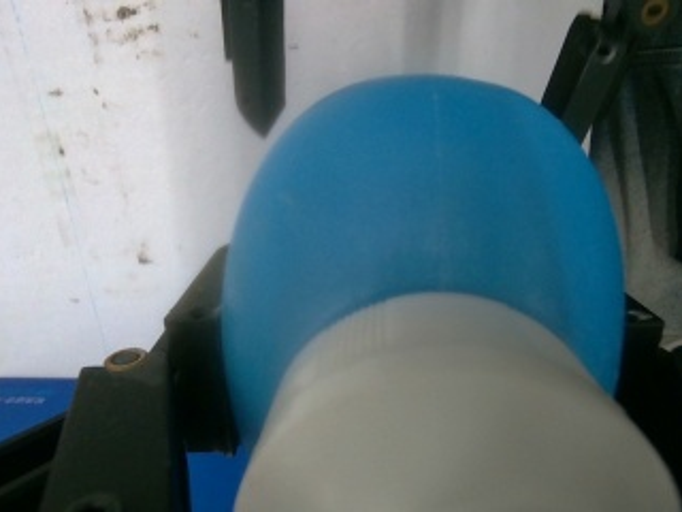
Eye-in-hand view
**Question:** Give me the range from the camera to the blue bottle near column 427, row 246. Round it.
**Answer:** About 8 cm.

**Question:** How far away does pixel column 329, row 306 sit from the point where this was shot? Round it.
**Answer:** About 8 cm.

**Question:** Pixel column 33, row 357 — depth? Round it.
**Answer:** About 31 cm.

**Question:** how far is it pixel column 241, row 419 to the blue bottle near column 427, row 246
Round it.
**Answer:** About 5 cm.

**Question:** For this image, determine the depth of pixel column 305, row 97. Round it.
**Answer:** About 24 cm.

